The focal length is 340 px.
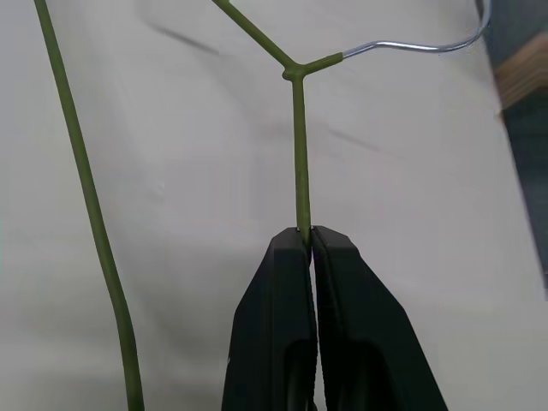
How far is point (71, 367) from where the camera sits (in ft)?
0.354

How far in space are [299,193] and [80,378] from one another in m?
0.092

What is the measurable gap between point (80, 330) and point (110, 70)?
11.6 cm

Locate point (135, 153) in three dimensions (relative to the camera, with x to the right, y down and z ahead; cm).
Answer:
(-5.8, -2.2, 14.6)

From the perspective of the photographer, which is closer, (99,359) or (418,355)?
(418,355)

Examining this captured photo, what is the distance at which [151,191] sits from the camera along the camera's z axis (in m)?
0.141

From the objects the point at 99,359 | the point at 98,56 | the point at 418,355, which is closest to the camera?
the point at 418,355

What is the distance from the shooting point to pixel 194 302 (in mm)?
128

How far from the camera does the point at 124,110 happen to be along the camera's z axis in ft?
0.500

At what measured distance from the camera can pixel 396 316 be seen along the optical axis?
6.4 cm

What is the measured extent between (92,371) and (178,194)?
7.2 centimetres

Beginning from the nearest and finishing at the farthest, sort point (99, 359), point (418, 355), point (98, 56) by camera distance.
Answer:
point (418, 355), point (99, 359), point (98, 56)

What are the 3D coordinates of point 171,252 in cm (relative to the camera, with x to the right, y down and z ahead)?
(-3.9, 1.9, 13.3)

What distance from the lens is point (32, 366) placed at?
0.344 feet

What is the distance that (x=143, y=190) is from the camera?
0.140m

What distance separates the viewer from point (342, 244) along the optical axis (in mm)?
81

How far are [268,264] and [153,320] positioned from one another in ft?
0.214

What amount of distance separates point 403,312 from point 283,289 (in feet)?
0.078

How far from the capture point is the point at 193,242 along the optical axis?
0.455 feet

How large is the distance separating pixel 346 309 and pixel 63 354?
9.7 cm

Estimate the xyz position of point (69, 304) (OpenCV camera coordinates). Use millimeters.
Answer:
(-68, 34, 113)
